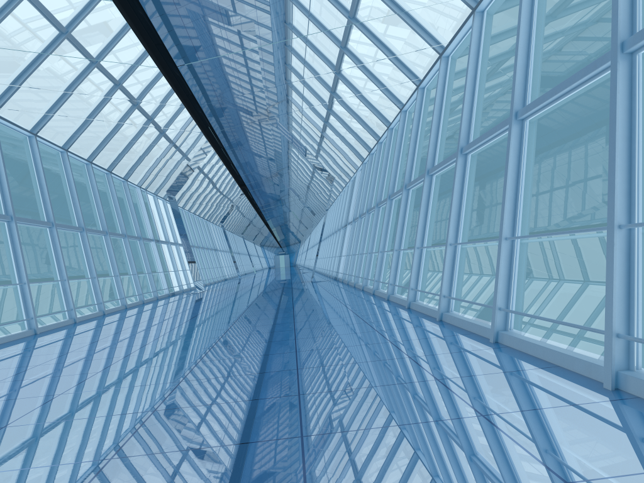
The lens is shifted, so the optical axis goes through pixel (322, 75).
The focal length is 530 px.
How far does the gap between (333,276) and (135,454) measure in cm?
2086

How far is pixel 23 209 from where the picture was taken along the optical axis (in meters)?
30.9

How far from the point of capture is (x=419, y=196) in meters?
23.2

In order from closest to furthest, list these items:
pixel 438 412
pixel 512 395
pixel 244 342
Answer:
1. pixel 438 412
2. pixel 512 395
3. pixel 244 342

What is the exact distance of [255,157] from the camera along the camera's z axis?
14620mm

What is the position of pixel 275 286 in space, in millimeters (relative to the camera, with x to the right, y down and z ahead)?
(-1879, 8574, 21647)

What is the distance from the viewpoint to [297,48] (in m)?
7.96

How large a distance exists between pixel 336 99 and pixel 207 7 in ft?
18.8

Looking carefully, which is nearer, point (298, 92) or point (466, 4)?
point (466, 4)

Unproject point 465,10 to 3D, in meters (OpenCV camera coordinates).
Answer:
(2.28, -1.04, 8.46)

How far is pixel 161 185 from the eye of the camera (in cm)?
2121

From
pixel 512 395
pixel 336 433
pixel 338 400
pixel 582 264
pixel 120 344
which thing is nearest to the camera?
pixel 336 433

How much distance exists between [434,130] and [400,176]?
15.6 meters

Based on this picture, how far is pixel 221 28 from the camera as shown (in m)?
6.60

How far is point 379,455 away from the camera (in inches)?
99.4

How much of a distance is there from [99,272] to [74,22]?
27.4m

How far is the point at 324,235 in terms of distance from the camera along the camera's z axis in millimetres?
23150

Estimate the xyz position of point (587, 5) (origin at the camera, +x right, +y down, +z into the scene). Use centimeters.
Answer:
(2170, -568, 4349)

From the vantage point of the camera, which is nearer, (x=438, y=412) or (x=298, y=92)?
(x=438, y=412)

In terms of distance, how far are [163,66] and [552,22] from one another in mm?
39642

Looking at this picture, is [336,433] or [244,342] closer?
[336,433]

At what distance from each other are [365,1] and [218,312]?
8065 mm

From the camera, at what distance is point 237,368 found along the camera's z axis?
4.97 metres
